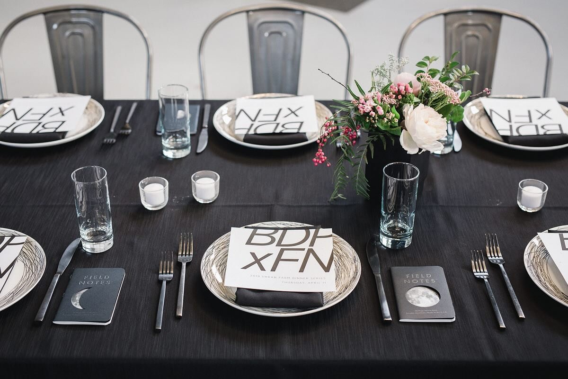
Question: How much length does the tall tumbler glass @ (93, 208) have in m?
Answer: 0.15

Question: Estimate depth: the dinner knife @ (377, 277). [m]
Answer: 1.47

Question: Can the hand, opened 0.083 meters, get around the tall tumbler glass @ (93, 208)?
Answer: yep

